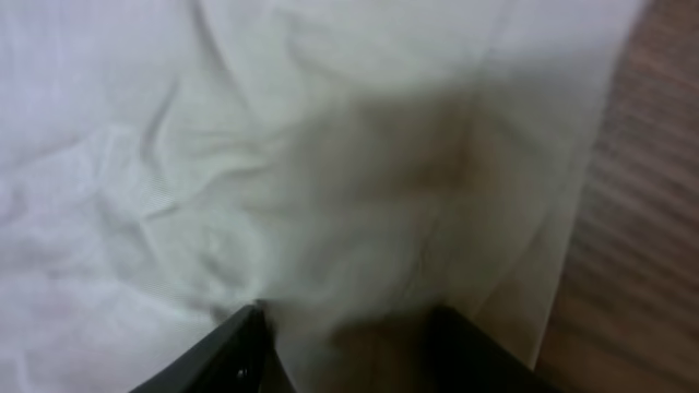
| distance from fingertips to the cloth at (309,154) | 51mm |
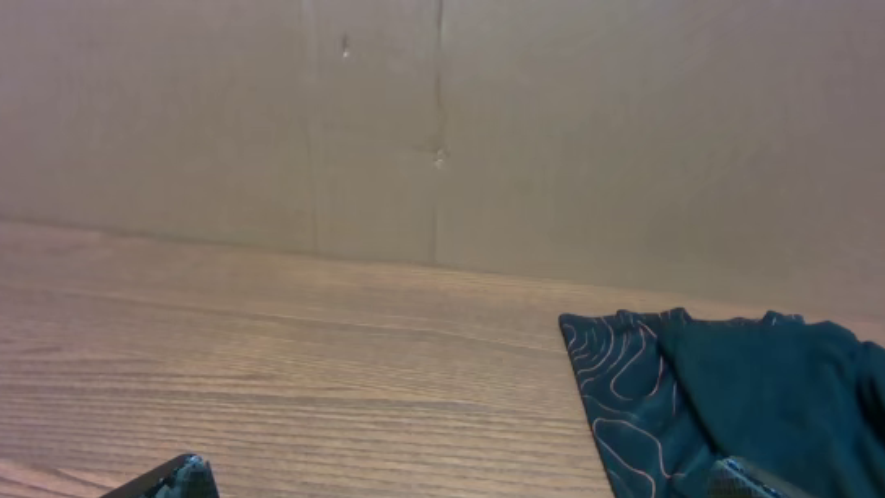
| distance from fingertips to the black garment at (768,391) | 358mm |
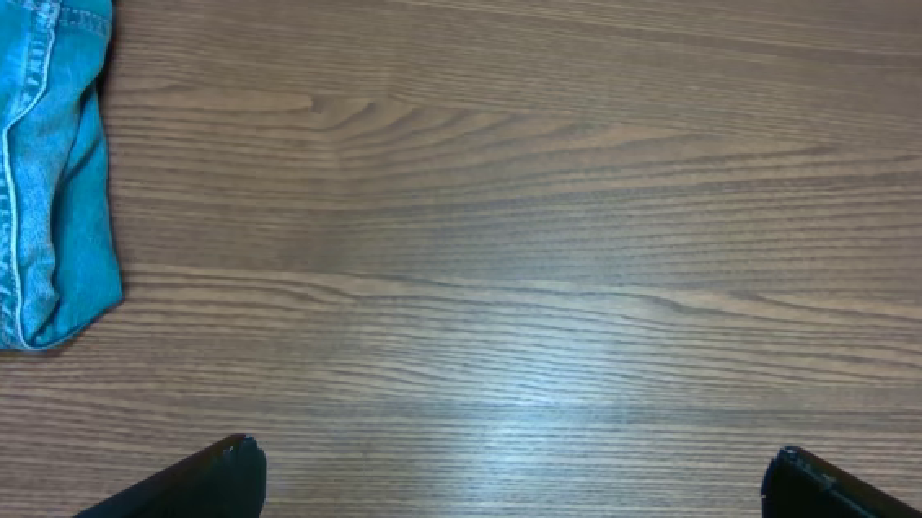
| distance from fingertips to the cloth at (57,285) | 277mm |
